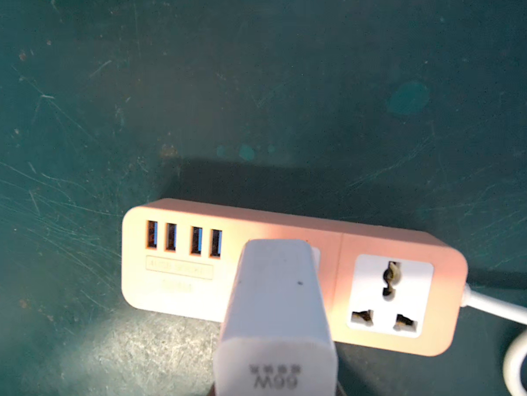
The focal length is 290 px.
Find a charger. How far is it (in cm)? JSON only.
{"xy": [275, 358], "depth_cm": 6.7}
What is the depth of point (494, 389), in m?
0.165
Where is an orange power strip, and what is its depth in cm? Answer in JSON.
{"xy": [185, 239], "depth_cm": 13.7}
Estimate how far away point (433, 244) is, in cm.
12.9
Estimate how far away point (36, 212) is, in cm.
17.7
